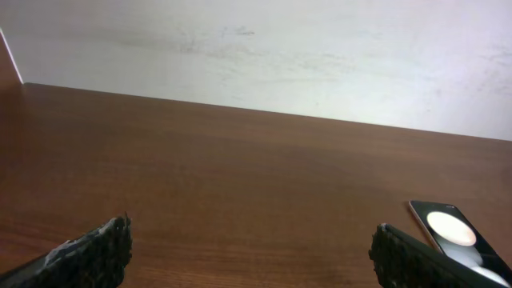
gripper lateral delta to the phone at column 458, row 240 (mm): right by 256
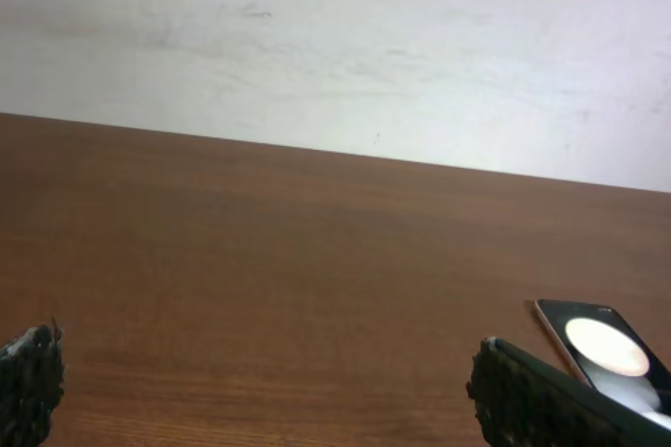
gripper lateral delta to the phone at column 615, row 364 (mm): right by 256
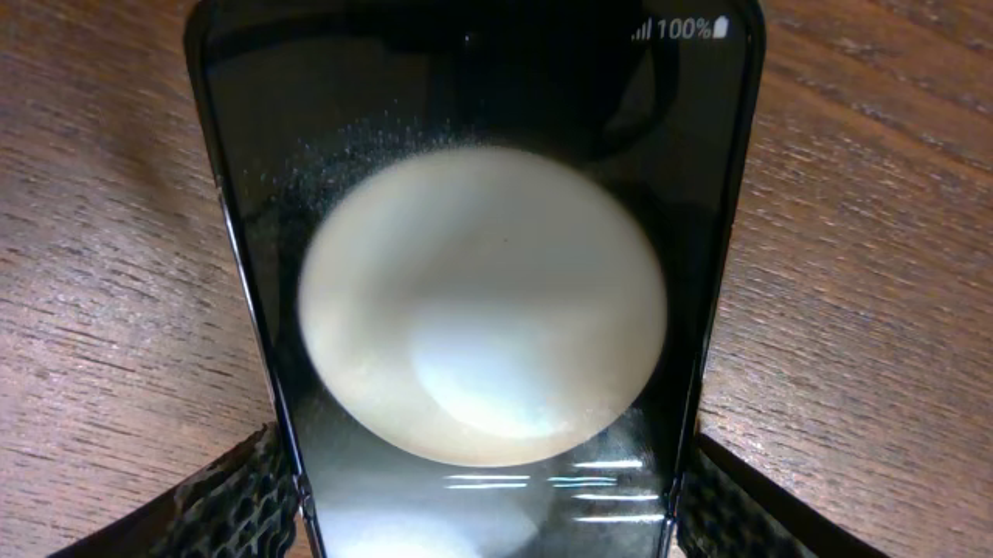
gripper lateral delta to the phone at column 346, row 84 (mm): left by 20
